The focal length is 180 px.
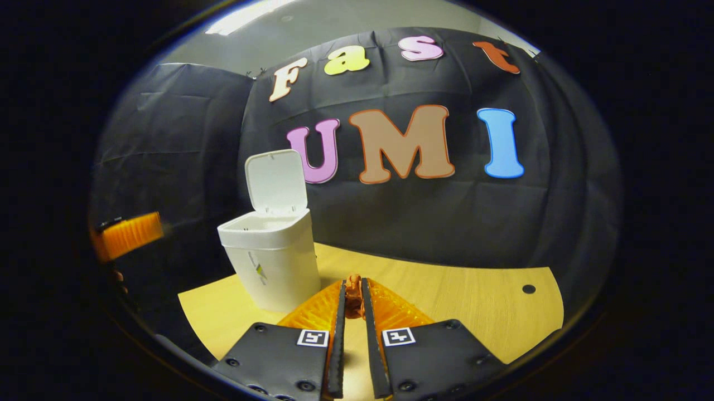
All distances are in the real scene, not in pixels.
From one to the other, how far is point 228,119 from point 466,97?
1355 millimetres

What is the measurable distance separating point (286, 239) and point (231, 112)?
1.25 m

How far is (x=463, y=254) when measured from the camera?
59.7cm

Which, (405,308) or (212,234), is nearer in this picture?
(405,308)

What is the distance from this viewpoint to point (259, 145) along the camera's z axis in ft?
3.15

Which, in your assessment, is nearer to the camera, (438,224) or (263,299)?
(263,299)

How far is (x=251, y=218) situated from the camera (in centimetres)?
50.5

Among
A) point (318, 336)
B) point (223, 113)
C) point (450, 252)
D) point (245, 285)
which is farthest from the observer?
point (223, 113)

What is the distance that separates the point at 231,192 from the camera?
1.03 m

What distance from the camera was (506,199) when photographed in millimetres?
465

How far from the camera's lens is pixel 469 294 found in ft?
1.32

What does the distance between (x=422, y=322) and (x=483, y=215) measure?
62.2 centimetres

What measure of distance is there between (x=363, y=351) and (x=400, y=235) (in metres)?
0.51

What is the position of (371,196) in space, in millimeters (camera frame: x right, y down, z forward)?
(79, -97, 718)

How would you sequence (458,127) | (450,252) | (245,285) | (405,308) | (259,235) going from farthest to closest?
(450,252)
(458,127)
(245,285)
(259,235)
(405,308)

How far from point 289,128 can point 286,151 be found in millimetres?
492

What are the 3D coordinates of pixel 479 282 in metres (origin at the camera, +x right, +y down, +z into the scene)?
(0.405, 0.230, 0.446)

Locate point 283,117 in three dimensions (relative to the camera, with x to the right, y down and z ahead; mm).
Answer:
(-375, -625, 819)

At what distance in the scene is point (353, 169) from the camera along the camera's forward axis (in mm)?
716

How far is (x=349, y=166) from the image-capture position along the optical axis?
0.72m

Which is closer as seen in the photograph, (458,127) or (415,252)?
(458,127)

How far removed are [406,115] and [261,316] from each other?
877 millimetres

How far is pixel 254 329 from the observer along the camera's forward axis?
0.200 feet
